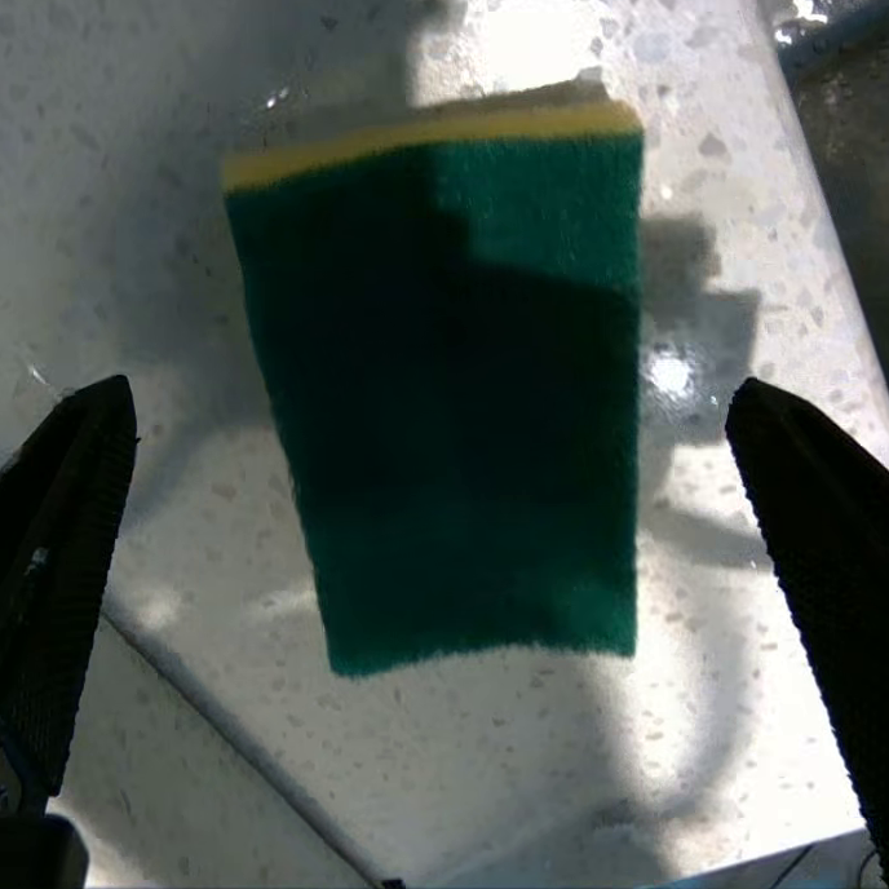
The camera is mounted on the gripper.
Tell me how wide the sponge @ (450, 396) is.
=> approximately 5.7 centimetres
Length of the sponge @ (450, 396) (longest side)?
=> approximately 9.5 centimetres
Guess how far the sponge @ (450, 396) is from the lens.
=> approximately 13.0 centimetres
